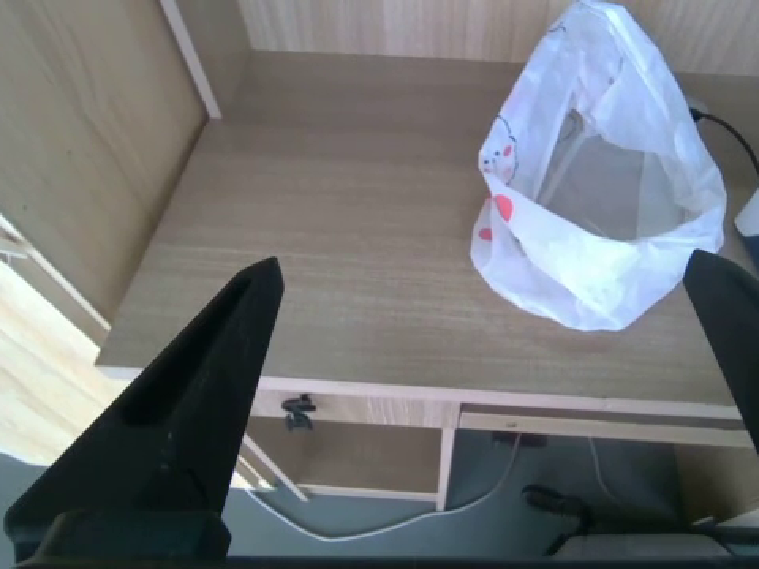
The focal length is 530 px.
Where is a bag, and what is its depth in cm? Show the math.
Pixel: (603, 207)
Edges: (512, 92), (673, 287)
Apparent size = √((673 - 512)² + (287 - 92)²) = 253 px
Actual size ≈ 23.4 cm
Distance from the camera = focal length · actual size / apparent size = 530 · 23.4 / 253 = 49.0 cm
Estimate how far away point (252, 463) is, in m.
0.92
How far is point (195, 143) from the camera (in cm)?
60.1
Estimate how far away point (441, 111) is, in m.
0.63
